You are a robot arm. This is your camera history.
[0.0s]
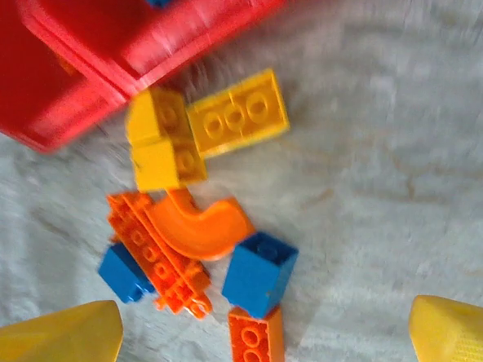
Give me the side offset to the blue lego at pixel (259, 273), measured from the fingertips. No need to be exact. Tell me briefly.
Roughly 2 mm left for the blue lego at pixel (259, 273).
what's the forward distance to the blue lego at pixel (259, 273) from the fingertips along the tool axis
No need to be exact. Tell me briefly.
About 80 mm.
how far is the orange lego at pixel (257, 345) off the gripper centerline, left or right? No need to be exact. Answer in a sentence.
It comes to 4 mm left.
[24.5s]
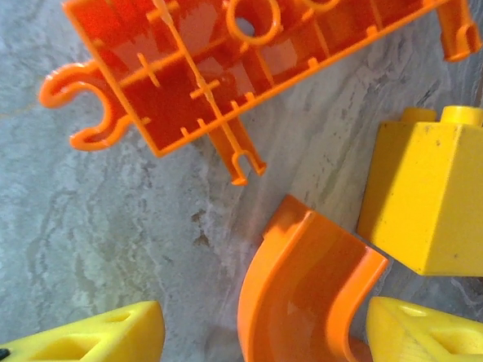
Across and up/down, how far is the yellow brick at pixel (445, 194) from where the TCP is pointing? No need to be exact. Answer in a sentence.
Shift it 43 mm right and 39 mm up.
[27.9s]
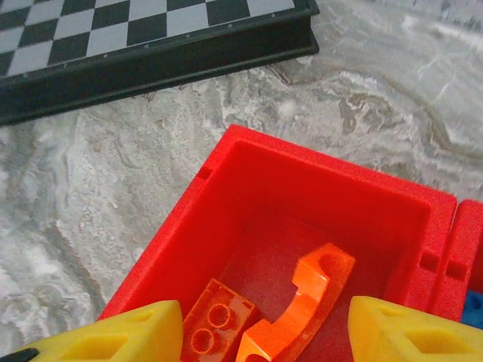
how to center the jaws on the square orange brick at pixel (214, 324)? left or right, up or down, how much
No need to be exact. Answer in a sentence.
The move is 28 mm left and 69 mm down.
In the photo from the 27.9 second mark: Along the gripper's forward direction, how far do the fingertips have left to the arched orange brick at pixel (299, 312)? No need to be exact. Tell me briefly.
61 mm forward.
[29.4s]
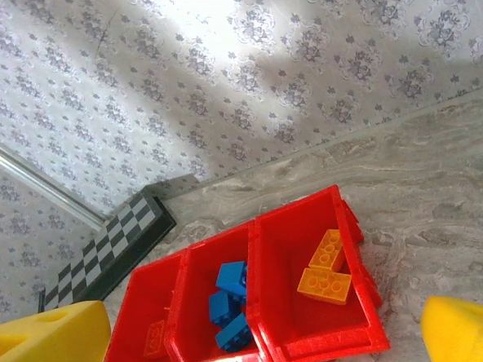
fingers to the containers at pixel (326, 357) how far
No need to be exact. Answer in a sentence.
The fingertips are 263 mm from the containers at pixel (326, 357).
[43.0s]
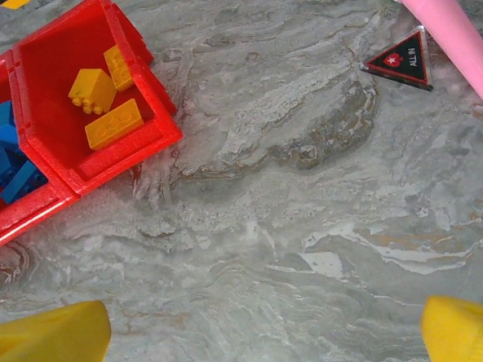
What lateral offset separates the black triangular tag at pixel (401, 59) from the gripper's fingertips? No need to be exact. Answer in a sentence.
That's 128 mm right.
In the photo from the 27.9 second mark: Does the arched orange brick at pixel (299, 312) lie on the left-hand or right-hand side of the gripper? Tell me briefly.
Easy: right.
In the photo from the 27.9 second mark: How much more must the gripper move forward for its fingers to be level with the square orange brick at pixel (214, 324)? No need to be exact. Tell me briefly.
60 mm in the pointing direction.
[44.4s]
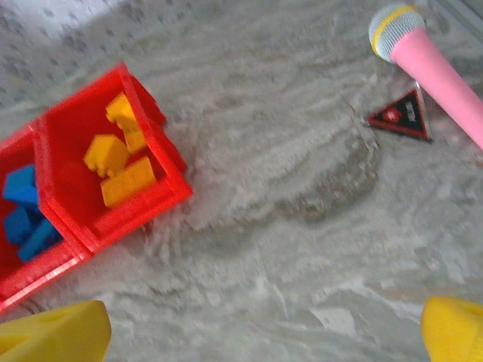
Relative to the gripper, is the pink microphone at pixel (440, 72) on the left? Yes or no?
No
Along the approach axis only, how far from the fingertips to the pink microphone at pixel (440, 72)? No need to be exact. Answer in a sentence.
That'd be 234 mm.
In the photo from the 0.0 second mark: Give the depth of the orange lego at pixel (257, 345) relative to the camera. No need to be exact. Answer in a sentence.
The depth is 209 mm.
